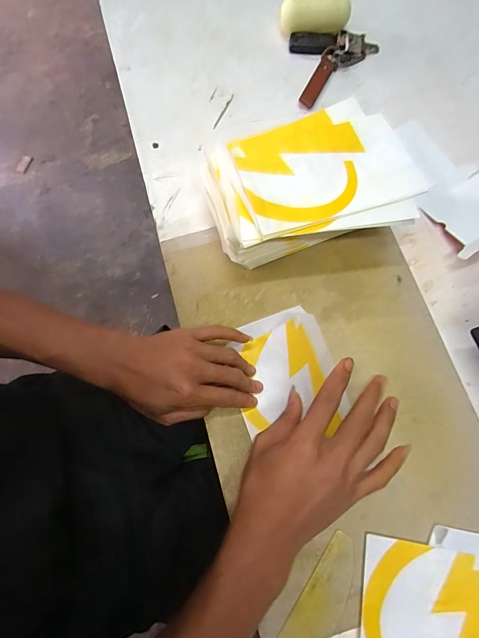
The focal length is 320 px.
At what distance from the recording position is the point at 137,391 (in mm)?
303

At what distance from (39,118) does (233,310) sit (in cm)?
152.0

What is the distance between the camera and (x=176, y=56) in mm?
468

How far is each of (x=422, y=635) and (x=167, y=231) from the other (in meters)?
0.495

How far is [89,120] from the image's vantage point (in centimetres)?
129.1

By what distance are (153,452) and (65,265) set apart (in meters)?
0.984

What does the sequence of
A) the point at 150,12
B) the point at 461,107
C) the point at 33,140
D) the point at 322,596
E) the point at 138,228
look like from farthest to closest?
the point at 33,140
the point at 138,228
the point at 150,12
the point at 461,107
the point at 322,596

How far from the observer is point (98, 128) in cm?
130.5

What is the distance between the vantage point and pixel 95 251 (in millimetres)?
1174

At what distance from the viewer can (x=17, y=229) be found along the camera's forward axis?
126.2 cm

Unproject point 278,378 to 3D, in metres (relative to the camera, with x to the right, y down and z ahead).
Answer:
(0.043, 0.065, 0.352)

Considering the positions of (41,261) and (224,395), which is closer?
(224,395)

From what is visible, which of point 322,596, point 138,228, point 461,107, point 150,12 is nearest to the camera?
point 322,596

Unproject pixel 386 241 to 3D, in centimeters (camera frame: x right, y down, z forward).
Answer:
(17.9, -9.4, 38.9)

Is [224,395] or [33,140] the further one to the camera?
[33,140]

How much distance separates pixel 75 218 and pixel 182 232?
102.7 centimetres

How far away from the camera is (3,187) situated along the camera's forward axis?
1.320m

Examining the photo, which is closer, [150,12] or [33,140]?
[150,12]

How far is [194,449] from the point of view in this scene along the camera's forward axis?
0.533 metres

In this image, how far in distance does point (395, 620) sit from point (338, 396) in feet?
0.754

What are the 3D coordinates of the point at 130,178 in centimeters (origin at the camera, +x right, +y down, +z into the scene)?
(-42.3, -54.4, 123.9)

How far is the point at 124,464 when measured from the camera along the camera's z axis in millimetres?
396

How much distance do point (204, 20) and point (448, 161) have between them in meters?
0.408
